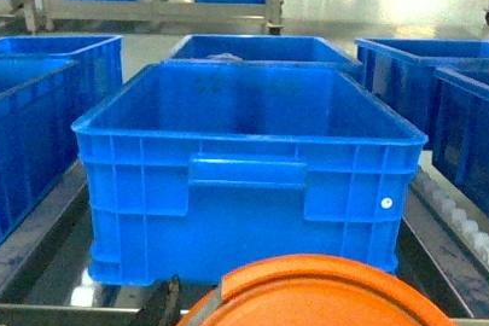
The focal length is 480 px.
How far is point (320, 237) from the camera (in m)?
0.47
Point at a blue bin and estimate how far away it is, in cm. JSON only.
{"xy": [401, 65], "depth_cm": 92.6}
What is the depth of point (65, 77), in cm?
78.5
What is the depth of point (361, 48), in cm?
118.8
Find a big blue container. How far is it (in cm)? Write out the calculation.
Position in the image: (223, 167)
Edges: (87, 174), (415, 168)
Size in the image = sqrt((415 - 87)**2 + (174 - 168)**2) = 328 px
Actual size ~ 29.8 cm
Distance from the camera = focal length * actual size / size in the image = 480 * 29.8 / 328 = 43.6 cm
